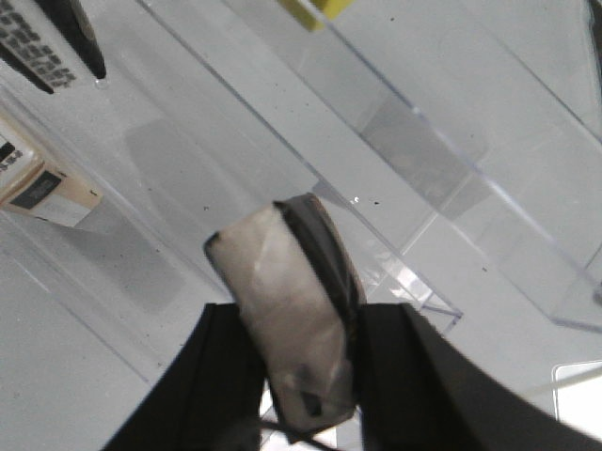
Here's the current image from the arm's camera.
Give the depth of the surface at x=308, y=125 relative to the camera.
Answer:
Looks like 27.3 centimeters.
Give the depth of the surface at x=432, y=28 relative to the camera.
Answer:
Looks like 29.8 centimeters.
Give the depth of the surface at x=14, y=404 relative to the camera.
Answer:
Looks like 22.6 centimeters.
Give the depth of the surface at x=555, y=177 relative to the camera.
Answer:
Looks like 30.3 centimeters.
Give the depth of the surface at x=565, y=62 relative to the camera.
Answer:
Looks like 31.6 centimeters.
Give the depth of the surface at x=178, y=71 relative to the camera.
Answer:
Looks like 26.1 centimeters.
